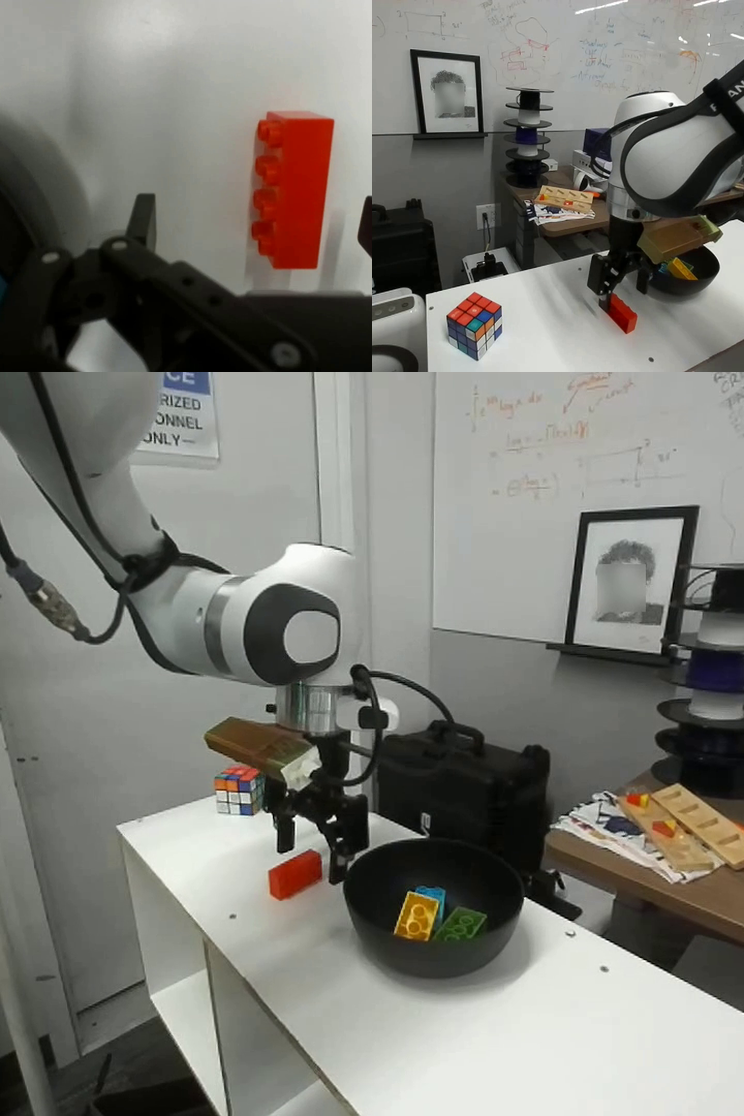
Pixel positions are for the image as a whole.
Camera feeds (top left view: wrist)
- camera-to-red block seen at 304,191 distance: 15.1 cm
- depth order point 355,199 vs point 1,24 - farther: point 355,199
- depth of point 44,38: 16.2 cm
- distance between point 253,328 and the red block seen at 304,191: 8.9 cm
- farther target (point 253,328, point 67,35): point 67,35
